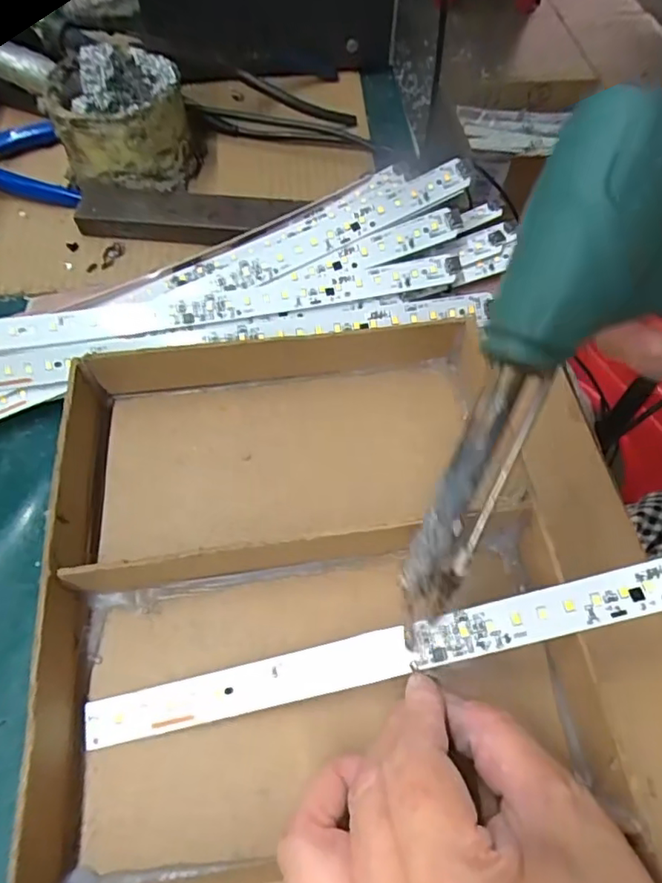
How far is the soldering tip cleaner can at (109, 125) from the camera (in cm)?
36.6
